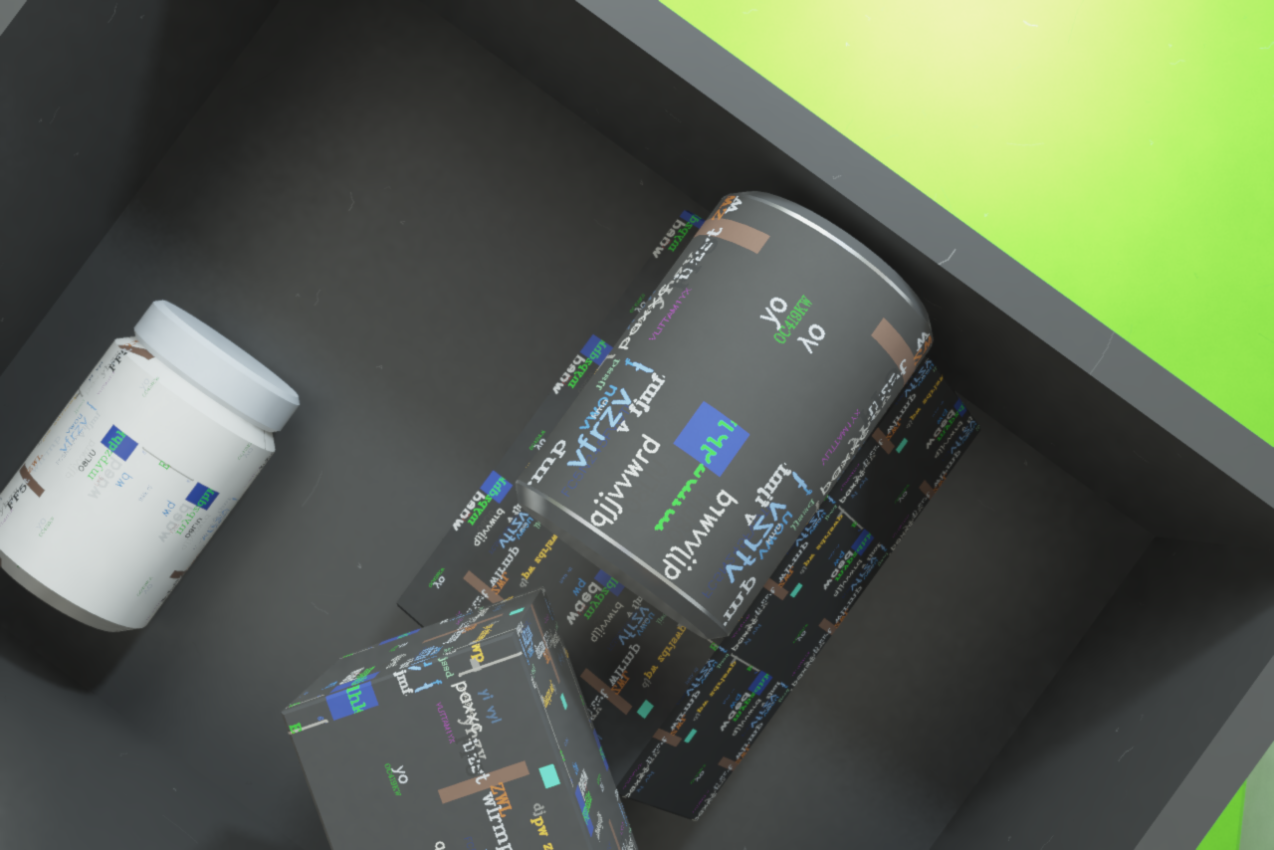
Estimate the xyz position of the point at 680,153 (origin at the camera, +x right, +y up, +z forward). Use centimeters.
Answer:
(1.4, 8.9, 56.7)

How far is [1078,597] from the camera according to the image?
0.629 metres

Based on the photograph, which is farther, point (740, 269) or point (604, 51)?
point (604, 51)

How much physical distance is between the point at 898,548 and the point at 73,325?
311 mm

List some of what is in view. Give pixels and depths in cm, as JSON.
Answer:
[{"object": "jar", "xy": [140, 470], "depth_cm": 56.5}]

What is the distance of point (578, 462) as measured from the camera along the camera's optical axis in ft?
1.524

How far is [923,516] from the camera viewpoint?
629 millimetres

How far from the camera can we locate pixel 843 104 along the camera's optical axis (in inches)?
25.10

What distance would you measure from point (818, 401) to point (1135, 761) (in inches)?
5.72

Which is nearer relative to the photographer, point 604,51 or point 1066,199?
point 604,51

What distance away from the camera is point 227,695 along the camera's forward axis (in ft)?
2.058

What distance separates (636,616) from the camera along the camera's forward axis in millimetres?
532

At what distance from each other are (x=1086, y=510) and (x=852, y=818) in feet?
0.461

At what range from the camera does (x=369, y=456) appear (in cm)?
63.0

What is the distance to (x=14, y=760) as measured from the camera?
1.710 ft

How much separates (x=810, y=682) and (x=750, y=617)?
11.3 centimetres

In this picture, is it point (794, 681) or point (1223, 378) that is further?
point (1223, 378)

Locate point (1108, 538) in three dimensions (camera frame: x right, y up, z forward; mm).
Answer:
(171, -41, 629)
